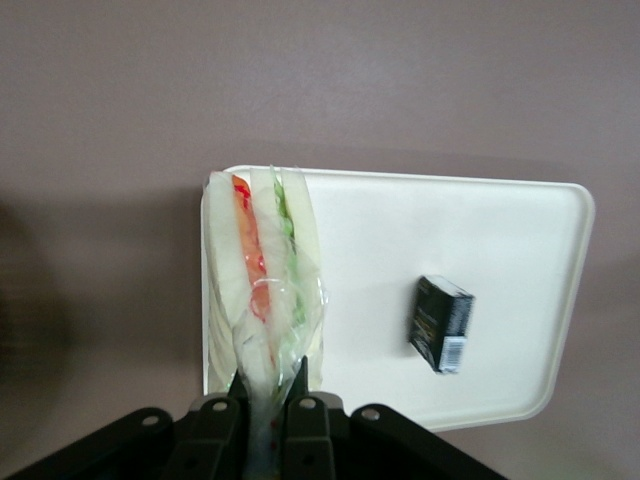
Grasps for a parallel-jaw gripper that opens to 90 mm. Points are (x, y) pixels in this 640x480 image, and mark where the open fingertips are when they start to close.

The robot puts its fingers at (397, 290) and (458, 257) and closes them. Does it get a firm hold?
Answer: No

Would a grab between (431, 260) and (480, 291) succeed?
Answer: No

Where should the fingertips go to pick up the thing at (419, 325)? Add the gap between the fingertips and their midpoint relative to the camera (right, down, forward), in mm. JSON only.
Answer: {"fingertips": [[402, 312], [469, 330]], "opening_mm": 79, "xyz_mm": [109, 73, 369]}

